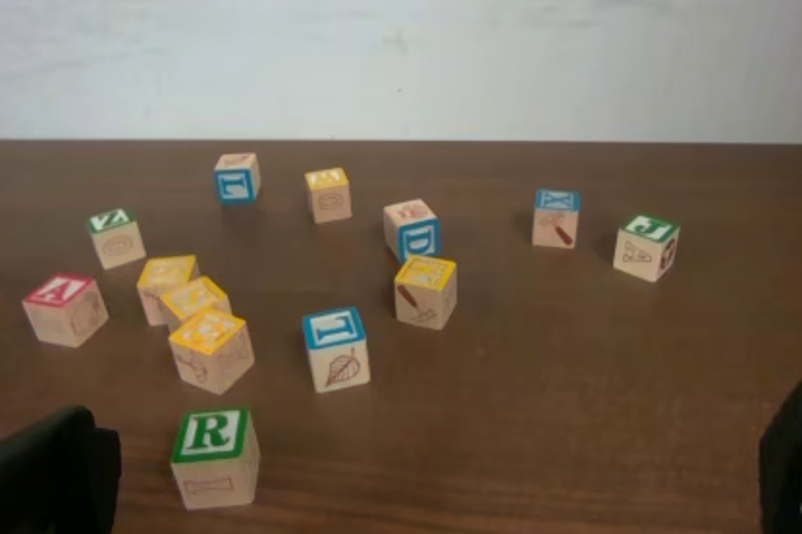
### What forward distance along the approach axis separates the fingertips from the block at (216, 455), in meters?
~0.13 meters.

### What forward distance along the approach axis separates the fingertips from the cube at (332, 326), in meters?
~0.21 meters.

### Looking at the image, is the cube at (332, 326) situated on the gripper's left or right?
Left.

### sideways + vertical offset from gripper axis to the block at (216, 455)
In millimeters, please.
Left by 83 millimeters, down by 134 millimeters.

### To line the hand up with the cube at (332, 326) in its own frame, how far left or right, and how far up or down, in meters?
Left by 0.04 meters, down by 0.12 meters.

